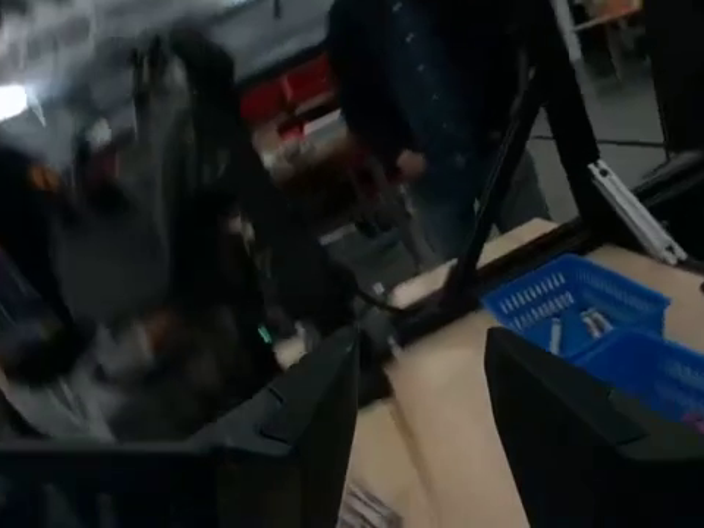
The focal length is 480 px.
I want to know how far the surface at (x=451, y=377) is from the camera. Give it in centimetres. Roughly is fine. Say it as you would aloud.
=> fifty centimetres
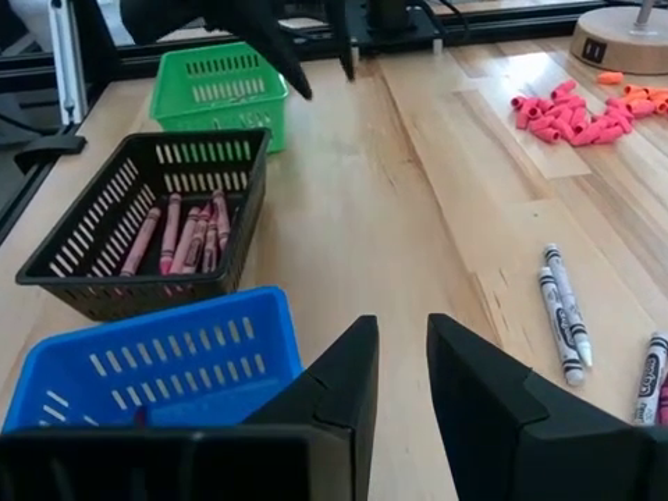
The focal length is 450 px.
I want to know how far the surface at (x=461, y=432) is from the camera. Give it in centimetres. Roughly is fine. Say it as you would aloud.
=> eight centimetres
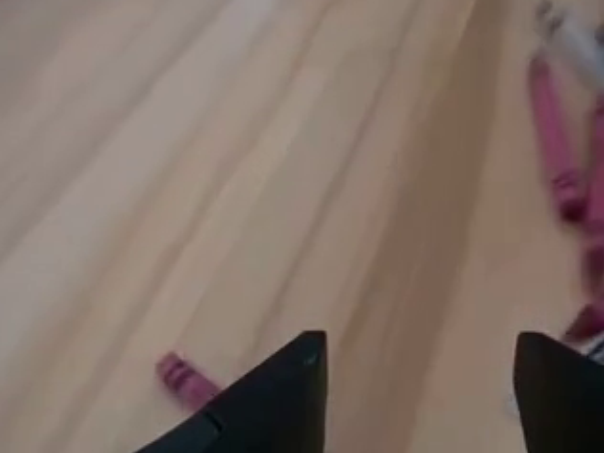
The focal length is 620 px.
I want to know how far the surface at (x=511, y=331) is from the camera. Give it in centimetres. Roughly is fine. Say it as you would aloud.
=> seventeen centimetres
